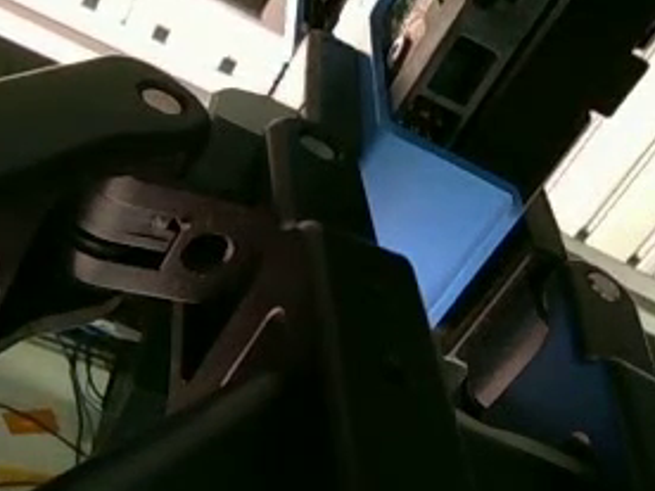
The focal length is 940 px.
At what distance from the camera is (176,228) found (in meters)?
0.109

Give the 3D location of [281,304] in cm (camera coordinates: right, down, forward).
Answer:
(-0.5, 0.6, 9.6)

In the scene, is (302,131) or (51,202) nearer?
(51,202)

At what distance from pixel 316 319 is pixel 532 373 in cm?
4.6

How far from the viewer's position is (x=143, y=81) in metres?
0.109

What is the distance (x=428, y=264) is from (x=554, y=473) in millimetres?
51

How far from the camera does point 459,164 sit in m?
0.132

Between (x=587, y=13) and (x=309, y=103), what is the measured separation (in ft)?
0.130

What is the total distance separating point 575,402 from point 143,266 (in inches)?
2.06

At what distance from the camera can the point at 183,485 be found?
0.240 feet

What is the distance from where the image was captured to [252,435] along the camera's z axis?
0.263 feet

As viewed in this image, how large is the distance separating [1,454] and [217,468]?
1.644m

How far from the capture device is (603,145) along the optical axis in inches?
21.18

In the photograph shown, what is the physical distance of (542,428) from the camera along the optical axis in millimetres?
113

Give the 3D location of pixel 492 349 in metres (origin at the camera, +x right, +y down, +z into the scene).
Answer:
(0.023, 0.015, 0.134)

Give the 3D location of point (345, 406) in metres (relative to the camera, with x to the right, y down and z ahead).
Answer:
(0.002, 0.013, 0.079)

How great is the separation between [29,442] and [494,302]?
61.62 inches

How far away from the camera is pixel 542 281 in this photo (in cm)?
13.1

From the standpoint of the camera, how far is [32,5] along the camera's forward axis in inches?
19.59
